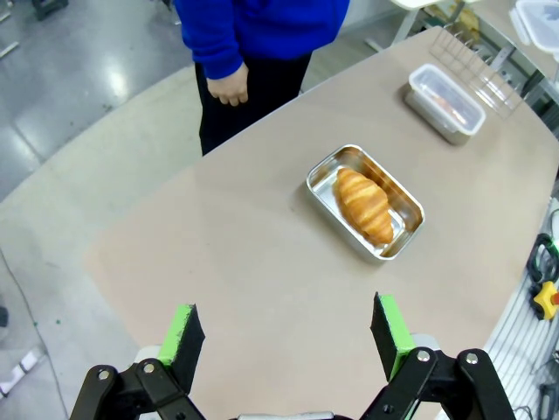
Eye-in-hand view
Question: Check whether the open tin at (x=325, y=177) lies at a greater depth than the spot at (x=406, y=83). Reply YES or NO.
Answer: NO

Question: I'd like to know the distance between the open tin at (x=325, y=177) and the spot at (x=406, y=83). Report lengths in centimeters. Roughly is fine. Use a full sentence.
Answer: The actual distance between the open tin at (x=325, y=177) and the spot at (x=406, y=83) is close to 37 cm.

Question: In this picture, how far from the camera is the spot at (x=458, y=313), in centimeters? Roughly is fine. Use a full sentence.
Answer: Along the camera's viewing axis, the spot at (x=458, y=313) is 48 cm out.

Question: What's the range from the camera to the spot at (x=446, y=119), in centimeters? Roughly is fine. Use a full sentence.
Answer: The distance from the camera to the spot at (x=446, y=119) is 58 cm.

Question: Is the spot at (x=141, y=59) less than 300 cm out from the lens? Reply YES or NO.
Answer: YES

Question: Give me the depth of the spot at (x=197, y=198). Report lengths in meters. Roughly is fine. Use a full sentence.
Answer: The distance from the camera to the spot at (x=197, y=198) is 0.50 m.

